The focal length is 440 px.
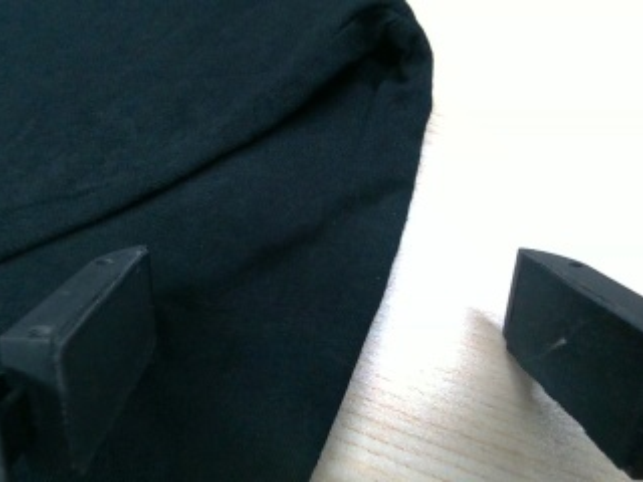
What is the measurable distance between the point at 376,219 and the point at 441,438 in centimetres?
5.4

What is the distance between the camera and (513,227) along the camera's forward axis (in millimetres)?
119

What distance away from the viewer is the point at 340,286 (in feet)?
0.308

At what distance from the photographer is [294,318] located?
9.1cm

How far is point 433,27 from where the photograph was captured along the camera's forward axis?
0.516ft

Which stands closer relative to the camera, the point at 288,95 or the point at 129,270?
the point at 129,270

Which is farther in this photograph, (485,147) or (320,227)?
(485,147)

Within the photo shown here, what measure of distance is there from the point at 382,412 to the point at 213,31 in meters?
0.132

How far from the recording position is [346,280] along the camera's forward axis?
0.309ft

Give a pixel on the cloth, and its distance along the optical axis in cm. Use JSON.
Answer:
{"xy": [115, 151], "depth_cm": 12.3}

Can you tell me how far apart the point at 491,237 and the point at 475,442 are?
0.050 metres

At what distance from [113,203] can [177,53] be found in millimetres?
69

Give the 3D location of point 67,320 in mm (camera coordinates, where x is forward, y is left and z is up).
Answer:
(60, 37, -11)

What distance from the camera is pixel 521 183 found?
0.126 metres

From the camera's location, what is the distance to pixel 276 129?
0.128 m

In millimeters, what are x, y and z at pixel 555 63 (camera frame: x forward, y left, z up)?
(151, -78, 59)

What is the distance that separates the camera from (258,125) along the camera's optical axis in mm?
127

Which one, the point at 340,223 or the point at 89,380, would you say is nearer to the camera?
the point at 89,380
